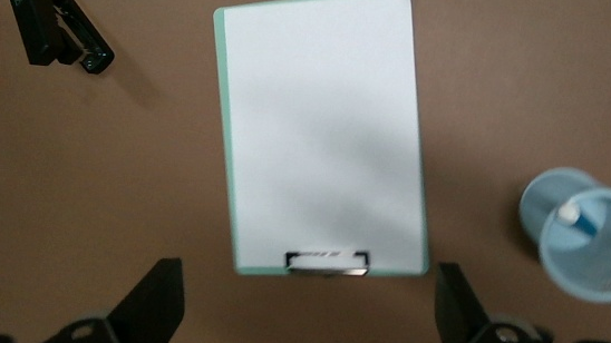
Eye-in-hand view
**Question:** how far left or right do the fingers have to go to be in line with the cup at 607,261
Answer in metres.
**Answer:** Right 0.247 m.

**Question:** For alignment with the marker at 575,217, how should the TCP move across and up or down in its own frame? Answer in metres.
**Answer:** Right 0.187 m, then down 0.035 m.

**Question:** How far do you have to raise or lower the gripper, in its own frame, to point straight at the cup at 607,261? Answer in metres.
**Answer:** Down 0.093 m.

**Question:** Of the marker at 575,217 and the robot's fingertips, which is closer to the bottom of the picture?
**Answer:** The robot's fingertips.

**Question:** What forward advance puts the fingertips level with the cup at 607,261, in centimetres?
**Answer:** Approx. 20.2 cm.

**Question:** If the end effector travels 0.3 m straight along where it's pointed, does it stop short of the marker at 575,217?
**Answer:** No.

